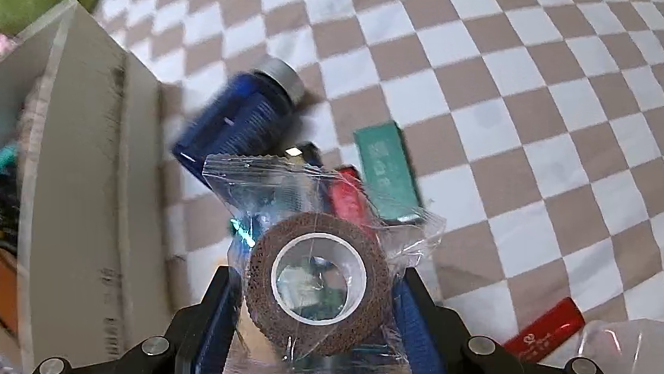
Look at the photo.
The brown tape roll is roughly 4.3 cm across.
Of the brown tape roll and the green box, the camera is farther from the green box.
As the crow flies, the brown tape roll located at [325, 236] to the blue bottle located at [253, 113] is 12.5 cm.
